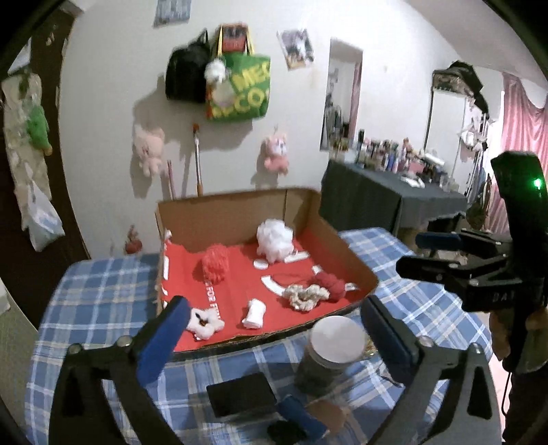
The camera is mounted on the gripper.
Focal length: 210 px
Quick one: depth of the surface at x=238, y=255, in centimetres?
46.9 centimetres
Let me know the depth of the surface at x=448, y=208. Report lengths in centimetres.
115.8 centimetres
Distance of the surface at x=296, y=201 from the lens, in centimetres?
49.5 centimetres
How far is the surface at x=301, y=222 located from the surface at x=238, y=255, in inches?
7.2 inches
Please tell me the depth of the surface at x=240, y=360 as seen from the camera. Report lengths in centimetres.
26.2 centimetres
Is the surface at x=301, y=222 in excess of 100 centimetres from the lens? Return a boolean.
false
